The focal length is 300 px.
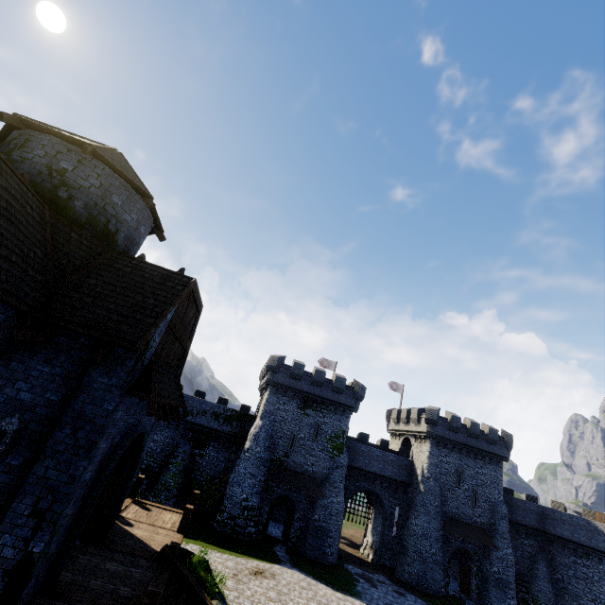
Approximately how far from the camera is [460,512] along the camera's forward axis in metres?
33.3

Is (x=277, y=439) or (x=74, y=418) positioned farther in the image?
(x=277, y=439)

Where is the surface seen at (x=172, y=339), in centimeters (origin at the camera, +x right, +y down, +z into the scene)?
(-477, 137, 1110)

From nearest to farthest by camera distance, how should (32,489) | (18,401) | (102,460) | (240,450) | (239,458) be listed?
(32,489) → (18,401) → (102,460) → (239,458) → (240,450)

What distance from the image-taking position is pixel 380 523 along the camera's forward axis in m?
34.9

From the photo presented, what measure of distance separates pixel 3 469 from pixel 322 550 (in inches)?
1203

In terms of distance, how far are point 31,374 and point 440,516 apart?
3875 cm

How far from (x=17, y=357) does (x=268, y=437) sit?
27.3 metres

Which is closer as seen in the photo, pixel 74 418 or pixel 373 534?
pixel 74 418

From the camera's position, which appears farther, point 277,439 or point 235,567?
point 277,439

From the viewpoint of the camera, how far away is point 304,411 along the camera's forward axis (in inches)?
1319

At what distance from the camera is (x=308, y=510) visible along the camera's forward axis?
30203mm

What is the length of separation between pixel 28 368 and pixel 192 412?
2821 centimetres

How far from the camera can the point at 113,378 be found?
7.88 m

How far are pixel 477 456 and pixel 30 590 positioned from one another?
41524mm

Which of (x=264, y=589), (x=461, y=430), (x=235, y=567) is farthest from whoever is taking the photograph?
(x=461, y=430)

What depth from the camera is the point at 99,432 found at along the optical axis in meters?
7.43

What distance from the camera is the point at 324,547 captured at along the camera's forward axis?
28750 millimetres

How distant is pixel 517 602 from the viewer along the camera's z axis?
3300 centimetres

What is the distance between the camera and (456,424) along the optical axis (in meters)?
35.7

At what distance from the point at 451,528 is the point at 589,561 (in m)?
15.2

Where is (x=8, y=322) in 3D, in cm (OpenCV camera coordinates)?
(-724, 50, 746)

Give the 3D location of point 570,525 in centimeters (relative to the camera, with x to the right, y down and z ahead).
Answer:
(3001, 2493, 3388)
